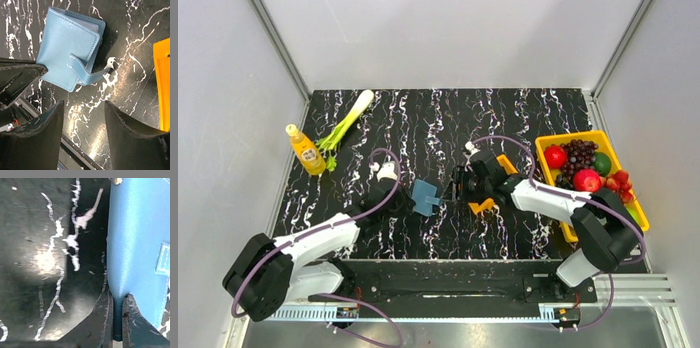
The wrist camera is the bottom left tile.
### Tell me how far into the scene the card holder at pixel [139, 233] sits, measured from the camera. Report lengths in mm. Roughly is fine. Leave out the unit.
143

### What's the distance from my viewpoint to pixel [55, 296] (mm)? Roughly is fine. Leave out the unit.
185

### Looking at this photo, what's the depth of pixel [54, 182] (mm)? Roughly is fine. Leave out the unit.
180

